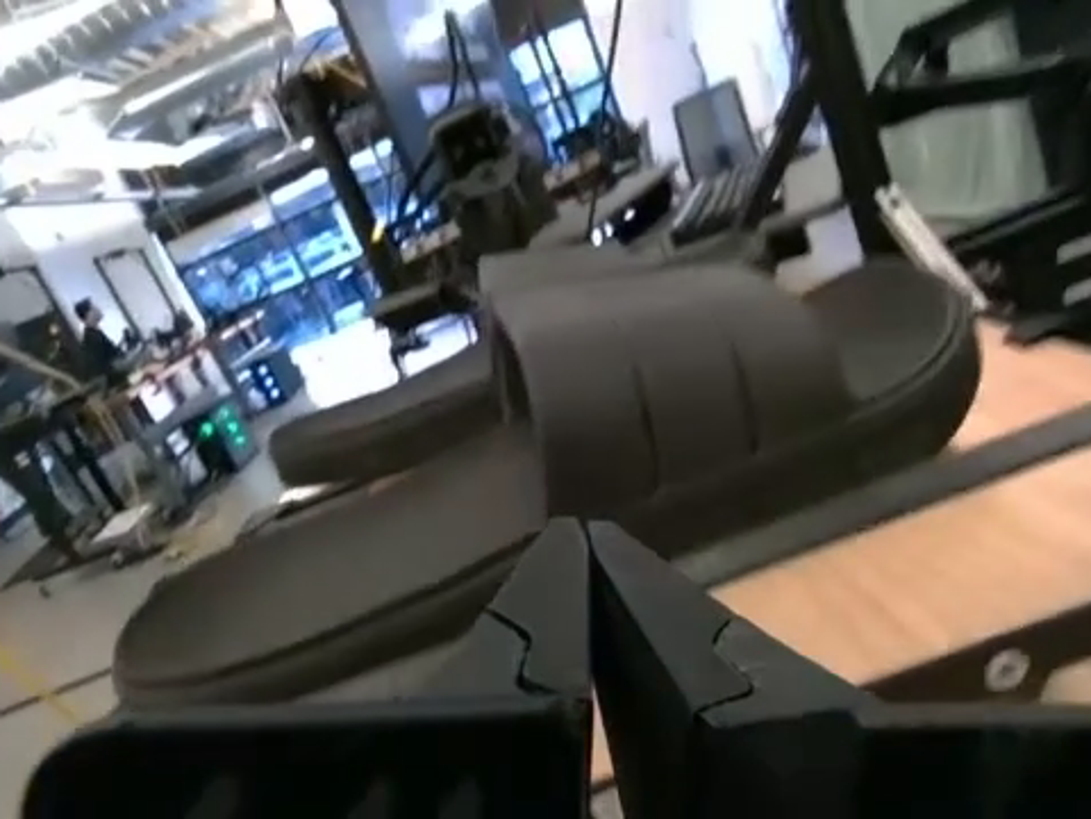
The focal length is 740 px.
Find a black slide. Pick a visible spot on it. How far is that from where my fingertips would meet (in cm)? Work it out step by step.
Where the fingertips would meet: pixel (586, 546), depth ≈ 11.0 cm
Black slide: pixel (717, 399), depth ≈ 18.0 cm
Ahead = object depth - fingertip depth = 18.0 - 11.0 = 7.0 cm
Right of the fingertips ≈ 3.9 cm
Down from the fingertips ≈ -2.4 cm
Total distance = √(ahead² + right² + down²) = √(7.0² + 3.9² + (-2.4)²) = 8.4 cm
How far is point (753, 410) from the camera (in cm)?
18.0
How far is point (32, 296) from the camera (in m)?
4.74
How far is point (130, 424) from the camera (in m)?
4.77
